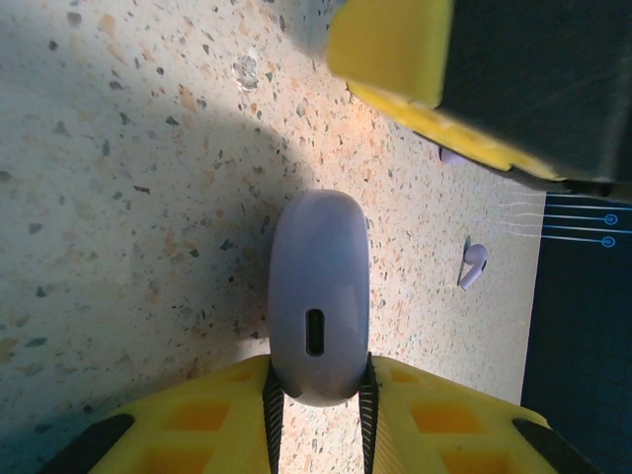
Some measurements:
<question>Hey, which is nearer the camera, the purple case near column 318, row 276 or the tiny purple earbud near column 474, row 265?</question>
<answer>The purple case.</answer>
<question>How far is the table near column 118, row 197 from the tiny purple earbud near column 474, row 265?</question>
<answer>Approximately 22.9 cm.</answer>
<question>Hey, how wide's the purple case near column 318, row 276?</question>
<answer>Approximately 2.0 cm.</answer>
